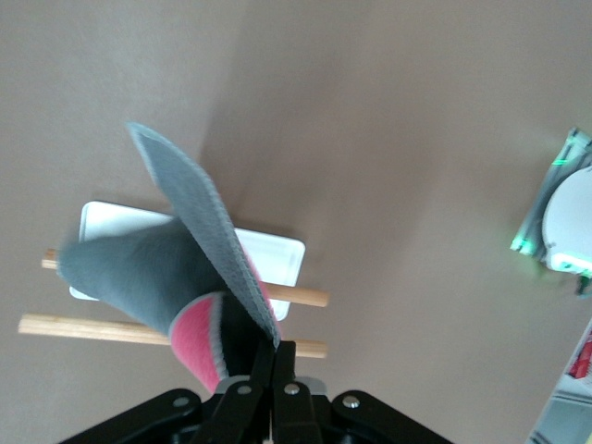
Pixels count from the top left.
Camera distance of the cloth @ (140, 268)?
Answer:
Around 9.5in.
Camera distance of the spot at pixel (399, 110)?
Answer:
Around 17.1in.
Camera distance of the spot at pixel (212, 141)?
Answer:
Around 15.1in.
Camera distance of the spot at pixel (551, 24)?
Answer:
Around 18.4in.
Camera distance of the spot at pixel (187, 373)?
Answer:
Around 17.3in.
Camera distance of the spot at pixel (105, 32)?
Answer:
Around 13.1in.
